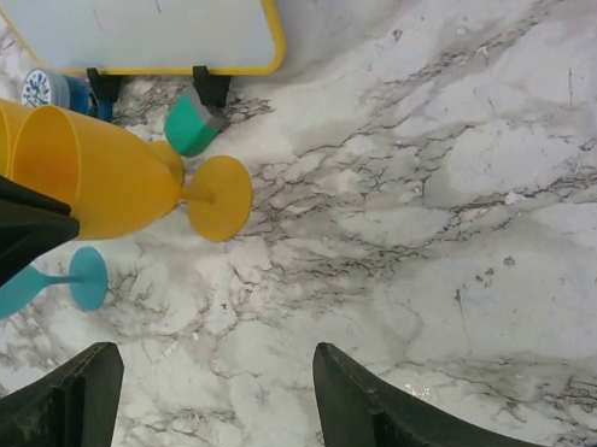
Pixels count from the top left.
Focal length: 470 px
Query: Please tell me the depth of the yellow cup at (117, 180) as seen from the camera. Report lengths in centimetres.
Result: 28.9 centimetres
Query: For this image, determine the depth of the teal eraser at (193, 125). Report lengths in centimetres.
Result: 40.3 centimetres
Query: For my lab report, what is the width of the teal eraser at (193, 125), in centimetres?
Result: 4.5 centimetres
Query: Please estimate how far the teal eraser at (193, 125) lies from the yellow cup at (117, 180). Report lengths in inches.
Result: 5.5 inches
